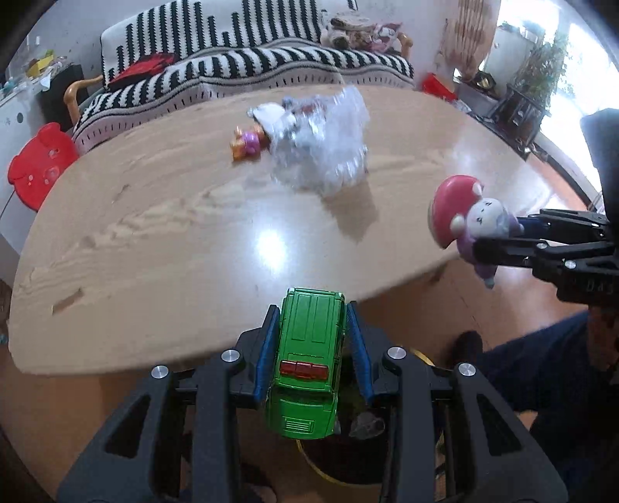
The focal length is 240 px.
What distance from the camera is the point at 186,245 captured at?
0.21 m

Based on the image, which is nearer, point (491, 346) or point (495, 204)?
point (495, 204)

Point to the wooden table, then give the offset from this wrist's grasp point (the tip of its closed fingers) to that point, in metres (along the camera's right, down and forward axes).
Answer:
[154, 216], offset (-0.179, -0.074, 0.099)

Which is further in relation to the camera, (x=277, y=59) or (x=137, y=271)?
(x=277, y=59)

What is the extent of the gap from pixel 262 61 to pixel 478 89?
2.38 m

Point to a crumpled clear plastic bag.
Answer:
(325,147)

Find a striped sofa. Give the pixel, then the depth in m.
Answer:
(240, 73), 0.687 m

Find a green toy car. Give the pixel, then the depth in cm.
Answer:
(309, 360), 9.5 cm

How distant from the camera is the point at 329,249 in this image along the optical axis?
8.42 inches

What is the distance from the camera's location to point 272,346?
9.3cm

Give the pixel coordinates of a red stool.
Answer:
[39,166]

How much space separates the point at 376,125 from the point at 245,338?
1.356 feet

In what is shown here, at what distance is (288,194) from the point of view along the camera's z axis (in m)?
0.25

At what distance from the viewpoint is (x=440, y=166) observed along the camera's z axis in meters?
0.32

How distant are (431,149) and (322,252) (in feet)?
0.97

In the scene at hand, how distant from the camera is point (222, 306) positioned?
177mm

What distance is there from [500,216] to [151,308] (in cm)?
27.9

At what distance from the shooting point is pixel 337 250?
8.41 inches

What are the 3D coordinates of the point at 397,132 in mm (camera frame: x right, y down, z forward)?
(157, -213, 368)

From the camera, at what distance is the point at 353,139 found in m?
0.20

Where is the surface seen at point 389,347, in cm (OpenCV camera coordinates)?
(3.0, 3.7, 8.2)

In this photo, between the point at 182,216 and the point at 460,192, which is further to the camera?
the point at 182,216
